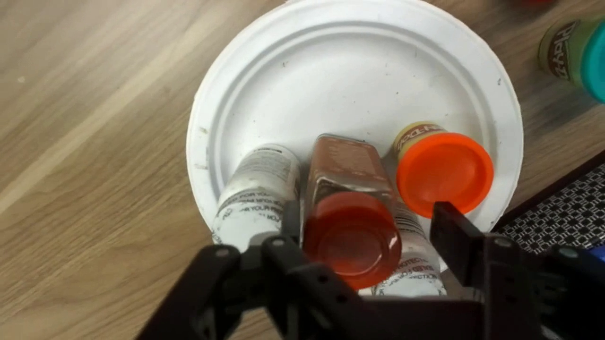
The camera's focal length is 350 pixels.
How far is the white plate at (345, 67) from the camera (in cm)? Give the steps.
Actual size ≈ 20.1 cm
Edge pixels: (193, 107), (521, 117)
Size in pixels = √((521 − 193)² + (117 − 107)²) = 328 px
Depth = focal length × actual size ÷ size in pixels = 350 × 20.1 ÷ 328 = 21.4 cm
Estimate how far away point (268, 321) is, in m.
0.317
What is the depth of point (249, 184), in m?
0.187
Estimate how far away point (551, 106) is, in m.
0.228
